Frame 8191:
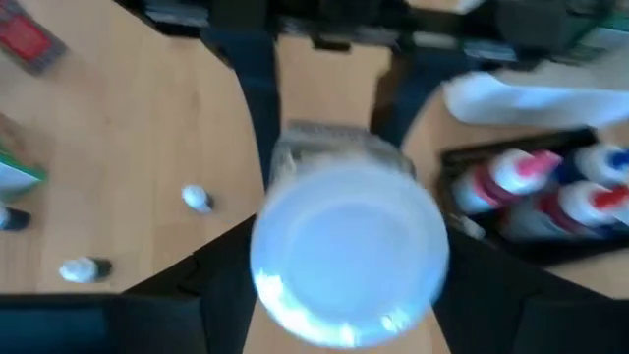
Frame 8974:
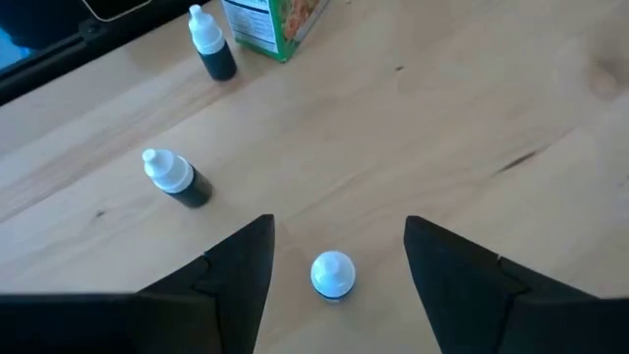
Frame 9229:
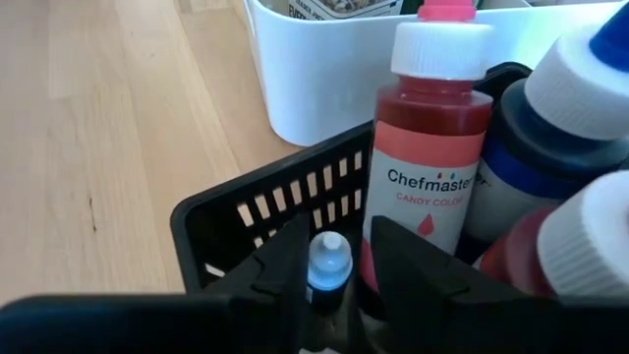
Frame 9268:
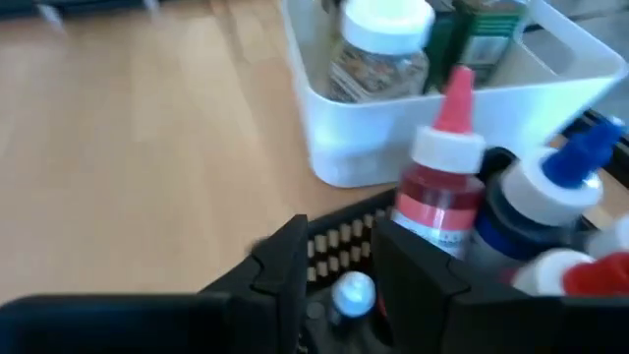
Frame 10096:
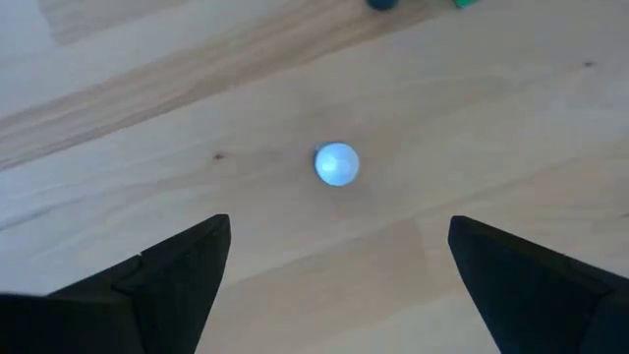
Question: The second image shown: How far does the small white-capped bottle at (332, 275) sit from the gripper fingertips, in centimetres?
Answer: 4.1

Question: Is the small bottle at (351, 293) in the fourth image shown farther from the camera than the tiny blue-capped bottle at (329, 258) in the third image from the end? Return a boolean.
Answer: True

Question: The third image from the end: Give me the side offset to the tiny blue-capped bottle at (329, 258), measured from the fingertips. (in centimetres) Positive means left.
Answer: +0.5

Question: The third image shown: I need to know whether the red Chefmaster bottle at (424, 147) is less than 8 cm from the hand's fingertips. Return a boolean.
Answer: True

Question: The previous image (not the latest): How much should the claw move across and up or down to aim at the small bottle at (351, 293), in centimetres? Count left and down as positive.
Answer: (-0.7, +4.4)

